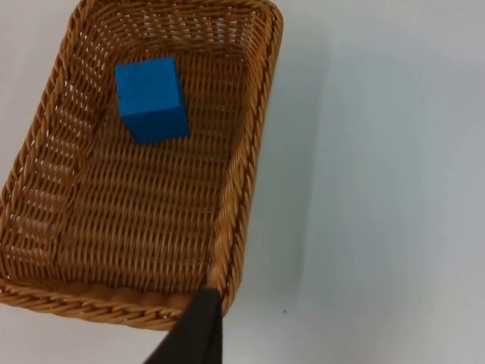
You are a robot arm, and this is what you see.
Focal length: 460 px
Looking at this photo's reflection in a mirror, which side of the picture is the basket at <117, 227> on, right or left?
right
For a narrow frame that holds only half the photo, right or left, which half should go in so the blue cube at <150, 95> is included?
left
